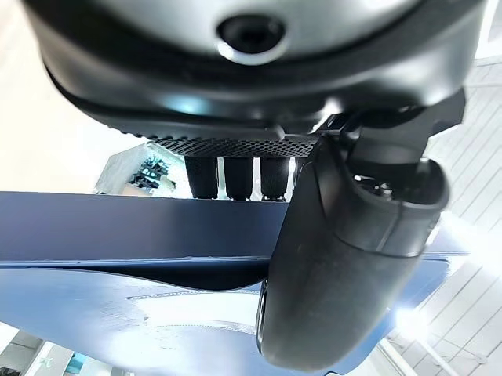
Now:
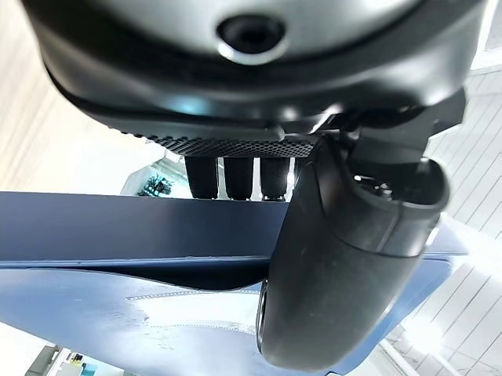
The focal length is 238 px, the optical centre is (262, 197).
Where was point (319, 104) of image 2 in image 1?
on the gripper
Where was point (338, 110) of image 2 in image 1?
on the gripper
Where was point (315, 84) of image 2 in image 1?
on the gripper
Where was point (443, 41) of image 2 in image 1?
on the gripper
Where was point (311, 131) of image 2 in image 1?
on the gripper
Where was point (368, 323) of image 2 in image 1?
on the gripper
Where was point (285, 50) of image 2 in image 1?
on the gripper
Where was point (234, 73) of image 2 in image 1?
on the gripper
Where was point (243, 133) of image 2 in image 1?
on the gripper
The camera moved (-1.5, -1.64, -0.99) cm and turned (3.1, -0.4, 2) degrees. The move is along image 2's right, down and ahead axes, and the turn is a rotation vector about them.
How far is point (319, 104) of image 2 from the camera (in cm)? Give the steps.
Match in image 1: it moves with the camera, so can't triangulate
Estimated depth: about 5.3 cm
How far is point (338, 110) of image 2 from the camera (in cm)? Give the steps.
Match in image 1: it moves with the camera, so can't triangulate
Estimated depth: about 5.4 cm
